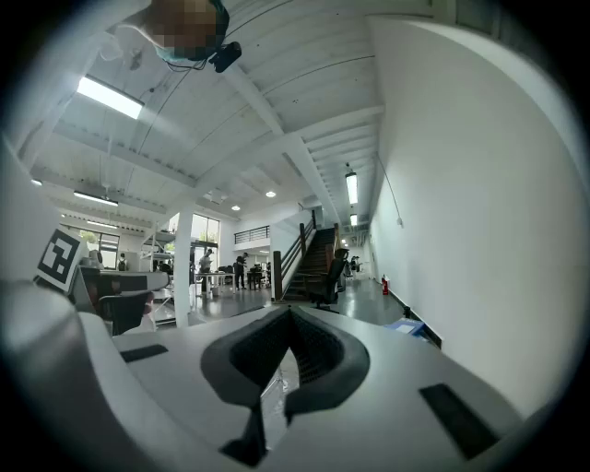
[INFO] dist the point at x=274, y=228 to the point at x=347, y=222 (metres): 2.74
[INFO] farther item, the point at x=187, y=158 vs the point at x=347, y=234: point at x=347, y=234
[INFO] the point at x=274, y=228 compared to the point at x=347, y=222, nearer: point at x=274, y=228
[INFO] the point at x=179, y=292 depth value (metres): 2.01
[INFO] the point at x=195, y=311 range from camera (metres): 2.25
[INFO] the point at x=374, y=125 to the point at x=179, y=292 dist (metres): 4.06
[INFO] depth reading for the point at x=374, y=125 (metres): 1.41
